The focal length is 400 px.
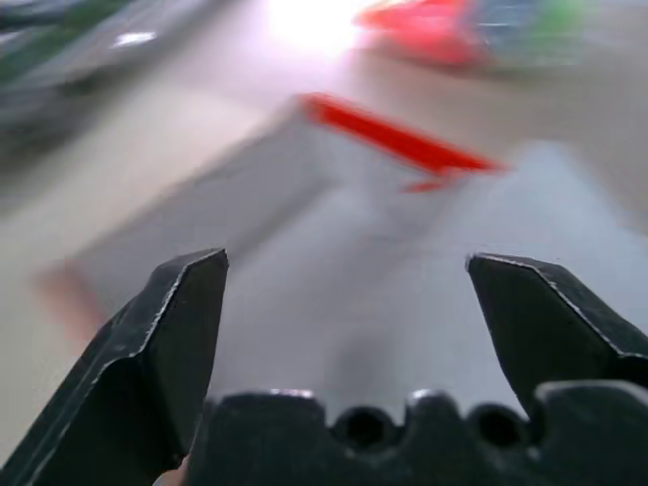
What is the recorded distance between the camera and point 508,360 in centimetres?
8.6

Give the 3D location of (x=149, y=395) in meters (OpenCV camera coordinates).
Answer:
(-0.025, 0.023, 0.059)

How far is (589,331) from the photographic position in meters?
0.062

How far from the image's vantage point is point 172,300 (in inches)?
2.64

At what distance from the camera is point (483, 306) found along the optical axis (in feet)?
0.320

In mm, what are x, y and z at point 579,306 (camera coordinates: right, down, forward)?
(44, 11, 66)

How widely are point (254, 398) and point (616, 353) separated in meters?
0.053

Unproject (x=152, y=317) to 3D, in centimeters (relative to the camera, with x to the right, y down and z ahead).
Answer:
(-2.6, 1.2, 6.3)

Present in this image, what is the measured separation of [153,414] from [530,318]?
6.9cm

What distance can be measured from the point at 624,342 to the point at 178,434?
2.79 inches

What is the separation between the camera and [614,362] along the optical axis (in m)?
0.059

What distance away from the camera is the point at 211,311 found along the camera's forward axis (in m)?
0.088

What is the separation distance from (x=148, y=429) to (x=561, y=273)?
0.077 m

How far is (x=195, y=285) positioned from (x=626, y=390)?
0.229 ft

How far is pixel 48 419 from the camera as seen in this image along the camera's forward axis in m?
0.052

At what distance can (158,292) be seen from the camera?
0.069 metres

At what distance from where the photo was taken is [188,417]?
0.223 feet
